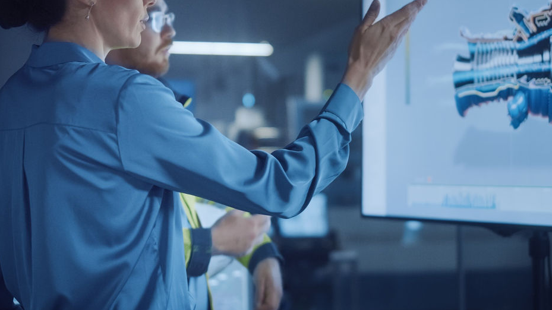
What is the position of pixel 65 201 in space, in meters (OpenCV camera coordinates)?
(-0.34, 0.07, 0.95)

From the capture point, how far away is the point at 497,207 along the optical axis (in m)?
1.39

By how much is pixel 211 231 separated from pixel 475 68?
0.78m

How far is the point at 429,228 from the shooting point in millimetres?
3405

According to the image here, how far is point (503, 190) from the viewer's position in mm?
1384

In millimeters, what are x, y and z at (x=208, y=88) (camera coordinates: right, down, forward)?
(-258, -258, 2241)

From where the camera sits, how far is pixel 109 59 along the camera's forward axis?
67.8 inches

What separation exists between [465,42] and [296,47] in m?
0.98

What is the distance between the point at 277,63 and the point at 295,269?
101 centimetres

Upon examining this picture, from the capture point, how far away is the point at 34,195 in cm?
96

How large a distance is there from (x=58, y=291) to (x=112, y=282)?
8cm

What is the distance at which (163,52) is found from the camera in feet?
5.71

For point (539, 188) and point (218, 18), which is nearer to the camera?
point (539, 188)

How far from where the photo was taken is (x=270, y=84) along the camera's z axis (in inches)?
91.7

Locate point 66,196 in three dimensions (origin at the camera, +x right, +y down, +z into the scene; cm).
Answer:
(-33, 7, 94)

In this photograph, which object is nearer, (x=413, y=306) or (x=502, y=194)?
(x=502, y=194)

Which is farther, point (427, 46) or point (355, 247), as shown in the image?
point (355, 247)

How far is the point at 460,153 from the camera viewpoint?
148cm

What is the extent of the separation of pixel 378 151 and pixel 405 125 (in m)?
0.13

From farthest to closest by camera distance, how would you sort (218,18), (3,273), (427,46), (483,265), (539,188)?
1. (483,265)
2. (218,18)
3. (427,46)
4. (539,188)
5. (3,273)

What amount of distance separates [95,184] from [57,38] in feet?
1.03

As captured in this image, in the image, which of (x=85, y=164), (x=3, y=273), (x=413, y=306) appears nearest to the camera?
(x=85, y=164)

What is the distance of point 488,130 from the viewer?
142cm
